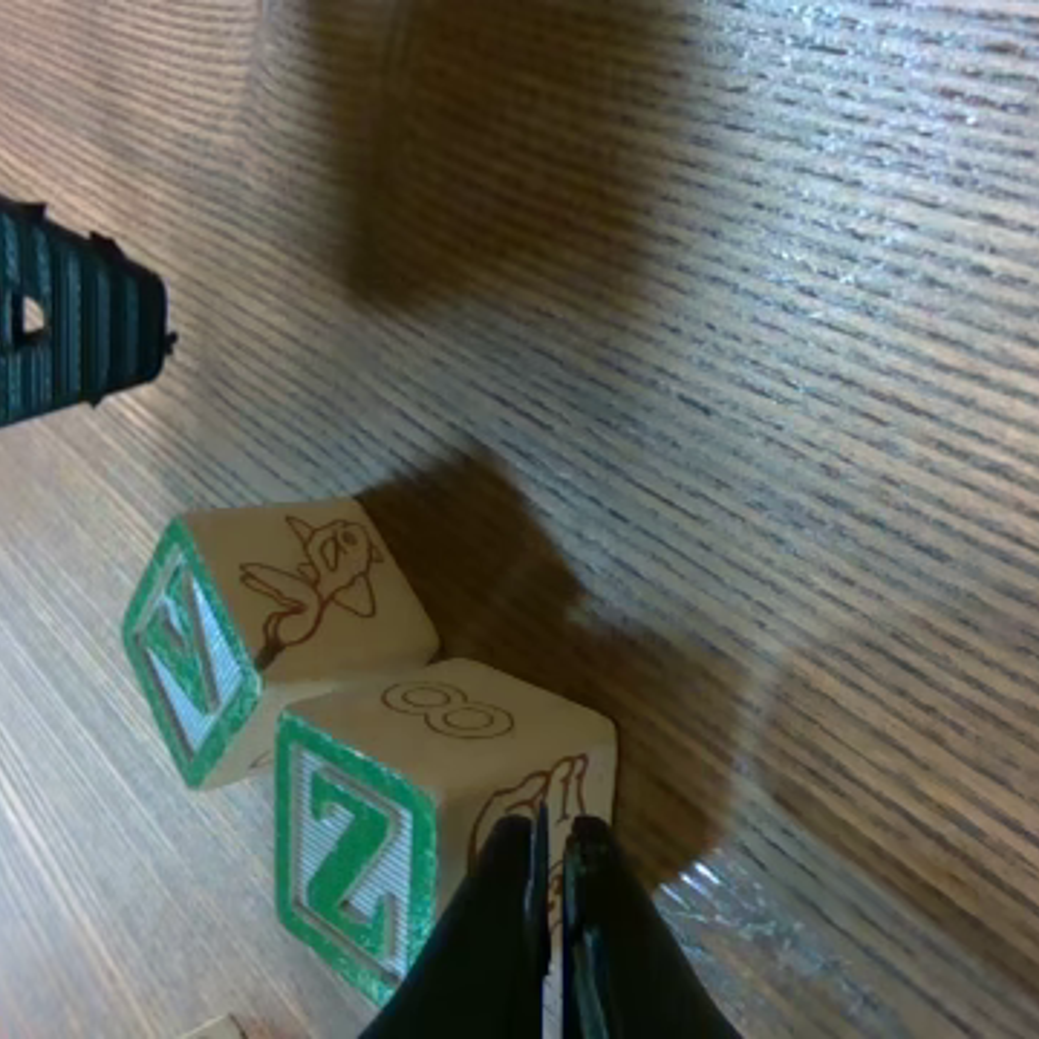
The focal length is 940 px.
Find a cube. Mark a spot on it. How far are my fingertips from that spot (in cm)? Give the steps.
Where the fingertips would meet: at (552, 860), depth ≈ 9.5 cm
Cube: at (278, 616), depth ≈ 12.4 cm
Ahead = object depth - fingertip depth = 12.4 - 9.5 = 2.9 cm
Right of the fingertips ≈ -3.6 cm
Down from the fingertips ≈ -2.2 cm
Distance = sqrt(ahead^2 + right^2 + down^2) = sqrt(2.9^2 + (-3.6)^2 + (-2.2)^2) = 5.1 cm
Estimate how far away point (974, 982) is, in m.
0.09
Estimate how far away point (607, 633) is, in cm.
11.7
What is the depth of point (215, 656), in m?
0.12
